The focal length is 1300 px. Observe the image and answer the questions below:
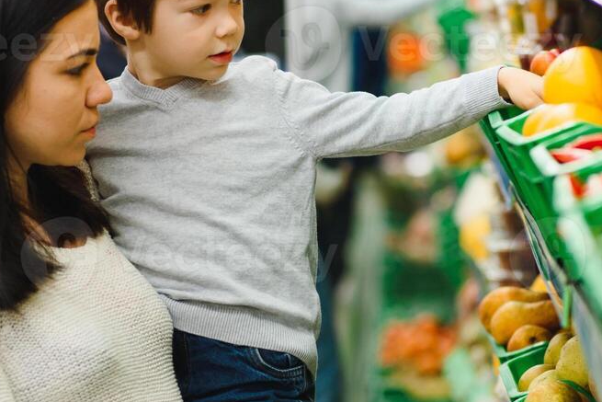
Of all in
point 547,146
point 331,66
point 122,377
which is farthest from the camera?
point 331,66

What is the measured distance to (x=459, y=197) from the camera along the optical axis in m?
4.45

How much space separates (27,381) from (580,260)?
2.83 feet

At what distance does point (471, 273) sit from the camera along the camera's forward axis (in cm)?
365

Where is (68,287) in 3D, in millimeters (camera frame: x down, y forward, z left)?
(117, 1771, 313)

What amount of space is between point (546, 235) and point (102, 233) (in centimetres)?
74

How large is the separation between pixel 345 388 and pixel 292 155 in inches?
126

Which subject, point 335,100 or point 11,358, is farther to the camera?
point 335,100

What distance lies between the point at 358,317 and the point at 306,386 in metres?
4.50

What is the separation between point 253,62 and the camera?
2221 mm

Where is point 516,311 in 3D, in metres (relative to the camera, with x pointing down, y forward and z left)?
(0.19, 2.24, -0.37)

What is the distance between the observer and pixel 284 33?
392cm

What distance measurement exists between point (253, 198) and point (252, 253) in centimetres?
9

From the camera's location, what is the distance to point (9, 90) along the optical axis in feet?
5.63

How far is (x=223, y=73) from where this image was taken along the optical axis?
6.98 ft

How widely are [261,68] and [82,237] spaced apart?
18.8 inches

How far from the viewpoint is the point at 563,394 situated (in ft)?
5.86

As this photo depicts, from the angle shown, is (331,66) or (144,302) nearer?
(144,302)

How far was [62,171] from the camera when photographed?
1964mm

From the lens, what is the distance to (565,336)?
1.98 metres

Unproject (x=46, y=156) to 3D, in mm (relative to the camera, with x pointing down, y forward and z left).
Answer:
(-58, 1783, 342)

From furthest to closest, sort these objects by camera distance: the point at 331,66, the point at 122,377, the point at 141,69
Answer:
1. the point at 331,66
2. the point at 141,69
3. the point at 122,377
